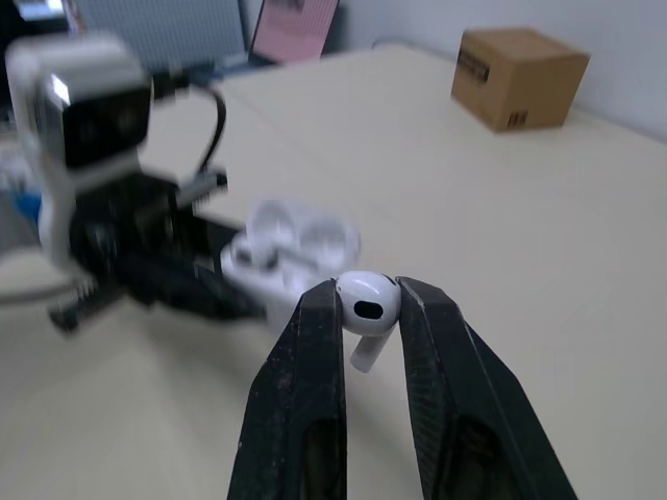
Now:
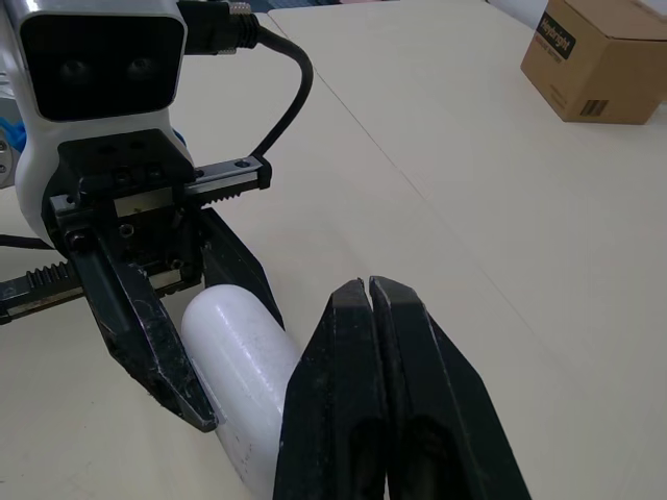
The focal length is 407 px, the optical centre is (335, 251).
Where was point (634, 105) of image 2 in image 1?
[550, 112]
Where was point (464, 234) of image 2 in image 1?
[423, 243]
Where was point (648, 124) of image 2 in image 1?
[565, 125]
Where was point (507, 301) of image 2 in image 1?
[468, 292]
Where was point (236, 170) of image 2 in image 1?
moved
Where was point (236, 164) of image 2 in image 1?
moved
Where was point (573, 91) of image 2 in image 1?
[497, 108]
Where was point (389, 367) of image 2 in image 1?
on the gripper
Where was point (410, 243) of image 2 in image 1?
[377, 258]
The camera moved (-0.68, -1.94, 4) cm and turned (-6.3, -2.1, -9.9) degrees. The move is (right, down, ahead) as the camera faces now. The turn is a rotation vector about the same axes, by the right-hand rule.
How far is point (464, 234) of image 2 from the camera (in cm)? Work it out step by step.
Match in image 1: (423, 243)
Lens distortion: small
Corrected for the turn = (423, 243) rotated by (6.3, 2.1, 9.9) degrees = (443, 215)
Disparity in x = 443 - 464 = -21 px
Pixels from centre = 443 - 335 = 108 px
Depth = (focal length * move right - pixels from centre * move ahead) / disparity = (407 * (-0.68) - 108 * 4) / (-21) = (-276.76 - 432) / (-21) = -708.76 / (-21) = 33.8 cm
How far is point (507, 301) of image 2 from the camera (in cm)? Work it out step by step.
Match in image 1: (468, 292)
Lens distortion: small
Corrected for the turn = (468, 292) rotated by (6.3, 2.1, 9.9) degrees = (478, 271)
Disparity in y = 271 - 301 = -30 px
Pixels from centre = 271 - 251 = 20 px
Depth = (focal length * move down - pixels from centre * move ahead) / disparity = (407 * (-1.94) - 20 * 4) / (-30) = (-789.58 - 80) / (-30) = -869.58 / (-30) = 29.0 cm
